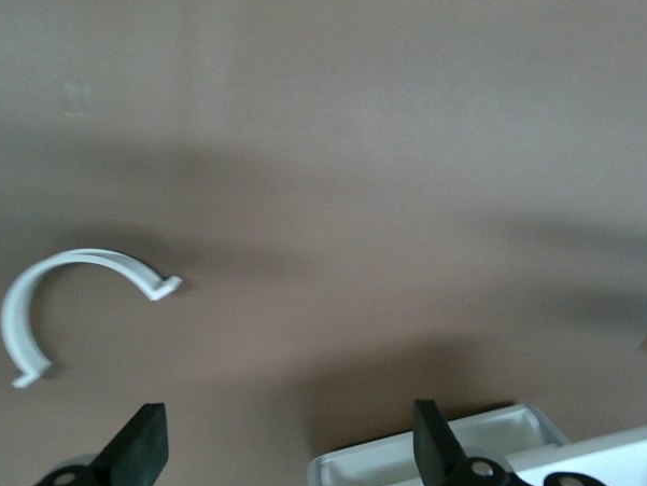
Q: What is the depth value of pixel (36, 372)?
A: ~42.0 cm
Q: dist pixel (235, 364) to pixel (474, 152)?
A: ~34.2 cm
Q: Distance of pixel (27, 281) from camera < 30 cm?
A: No
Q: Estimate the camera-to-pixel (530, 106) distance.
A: ~42.2 cm
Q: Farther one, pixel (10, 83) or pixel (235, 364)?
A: Pixel (235, 364)
